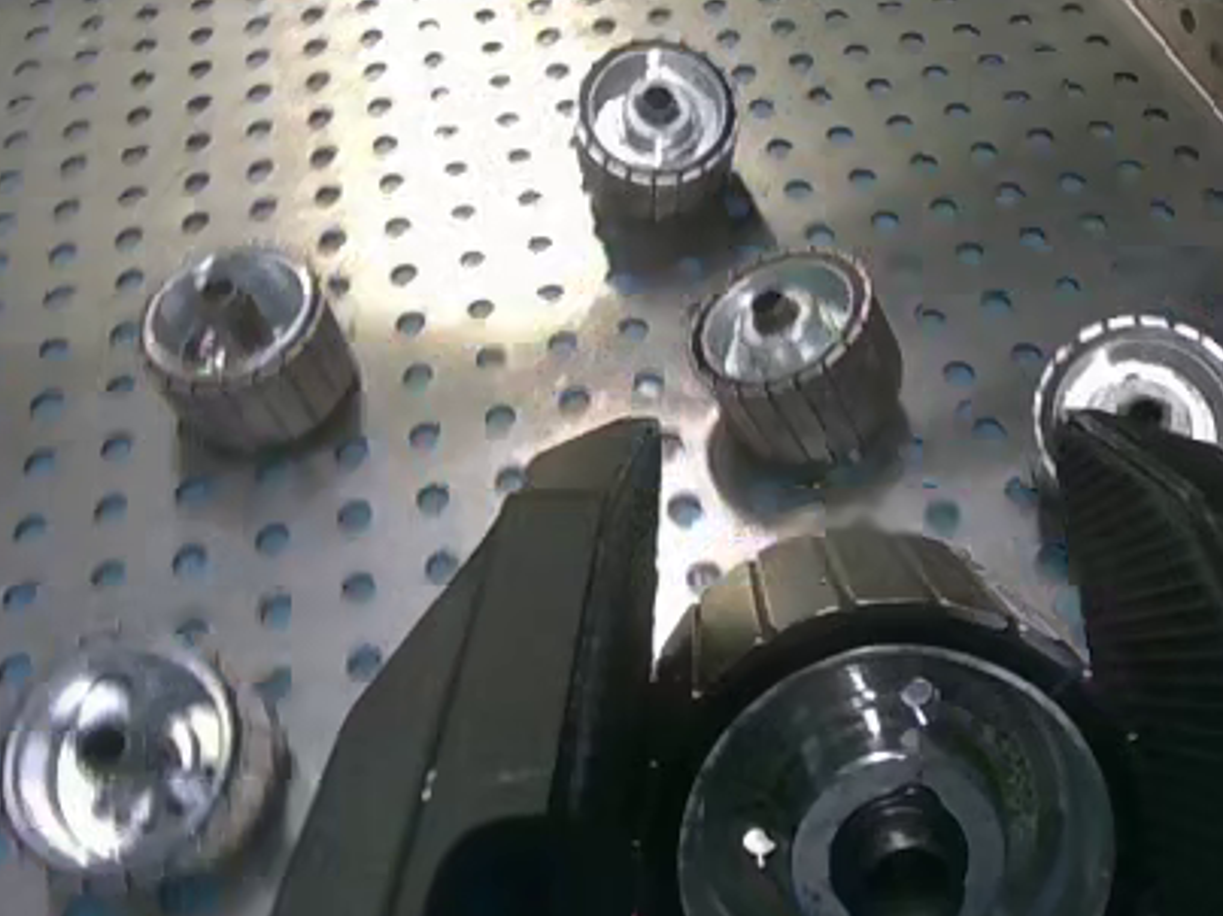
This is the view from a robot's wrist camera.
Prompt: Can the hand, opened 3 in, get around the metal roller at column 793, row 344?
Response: Yes

